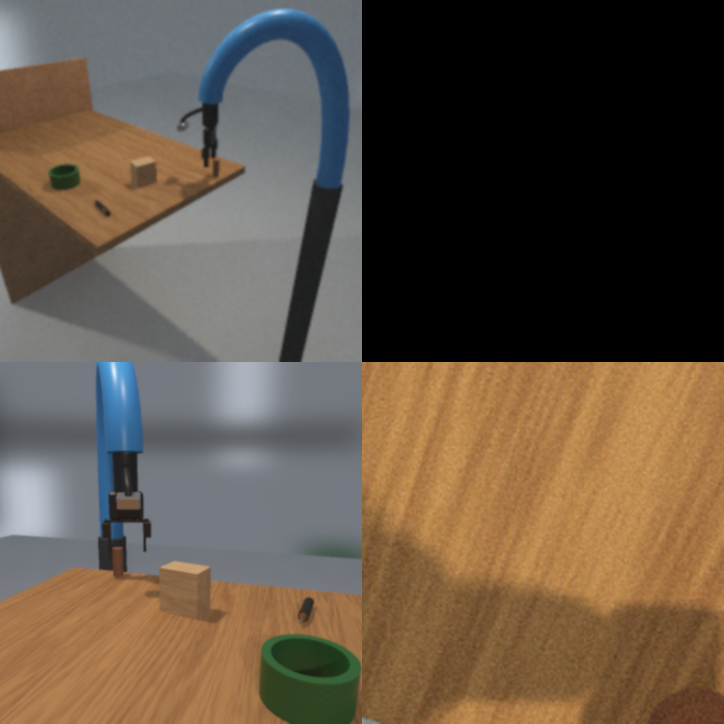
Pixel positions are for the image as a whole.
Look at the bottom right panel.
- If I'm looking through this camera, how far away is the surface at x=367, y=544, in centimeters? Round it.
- 17 cm
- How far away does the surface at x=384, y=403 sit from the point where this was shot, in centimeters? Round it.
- 16 cm
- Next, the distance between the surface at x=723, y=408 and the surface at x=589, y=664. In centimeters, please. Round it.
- 7 cm
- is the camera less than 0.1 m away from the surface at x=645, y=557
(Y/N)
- N
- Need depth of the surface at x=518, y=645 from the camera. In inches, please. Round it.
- 7 in
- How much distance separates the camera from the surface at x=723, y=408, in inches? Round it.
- 6 in
